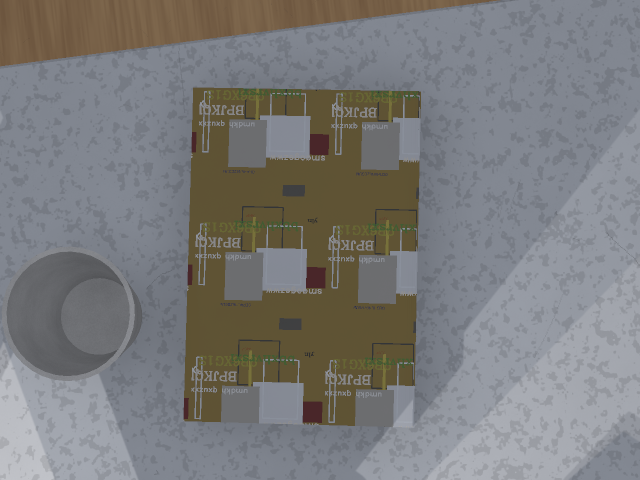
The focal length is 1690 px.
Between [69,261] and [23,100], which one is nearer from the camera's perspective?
[69,261]

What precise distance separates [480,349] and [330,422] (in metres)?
0.11

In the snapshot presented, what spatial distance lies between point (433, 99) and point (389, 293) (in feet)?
0.44

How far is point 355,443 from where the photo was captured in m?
1.10

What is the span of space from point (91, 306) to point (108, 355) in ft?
0.13

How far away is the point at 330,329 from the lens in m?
1.08

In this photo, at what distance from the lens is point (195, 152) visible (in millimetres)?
1096

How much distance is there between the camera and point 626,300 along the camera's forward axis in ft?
3.61

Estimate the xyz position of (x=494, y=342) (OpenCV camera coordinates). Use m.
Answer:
(0.114, 0.067, 1.104)

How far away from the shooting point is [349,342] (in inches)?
42.63

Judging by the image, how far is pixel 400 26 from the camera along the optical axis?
1120mm

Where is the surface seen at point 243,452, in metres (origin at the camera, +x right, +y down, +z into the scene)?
(-0.050, 0.139, 1.108)

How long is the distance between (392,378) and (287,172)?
14.9 cm

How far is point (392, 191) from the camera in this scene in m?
1.09

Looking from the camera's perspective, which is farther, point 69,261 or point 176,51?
point 176,51

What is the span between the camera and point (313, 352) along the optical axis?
3.555 feet

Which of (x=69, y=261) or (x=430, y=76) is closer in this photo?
(x=69, y=261)
